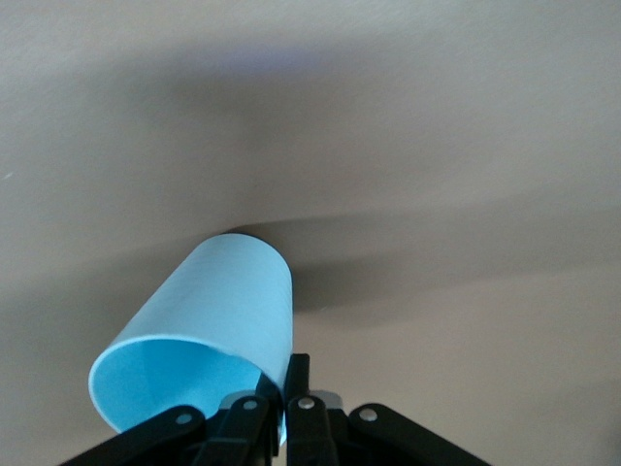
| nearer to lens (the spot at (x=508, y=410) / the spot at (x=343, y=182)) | The spot at (x=343, y=182) |
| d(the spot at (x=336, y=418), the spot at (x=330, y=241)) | 10.0 cm |
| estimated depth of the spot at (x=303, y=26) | 15.2 cm |
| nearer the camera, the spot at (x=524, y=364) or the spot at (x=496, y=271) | The spot at (x=496, y=271) |
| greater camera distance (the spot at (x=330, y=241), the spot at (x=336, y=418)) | The spot at (x=330, y=241) |
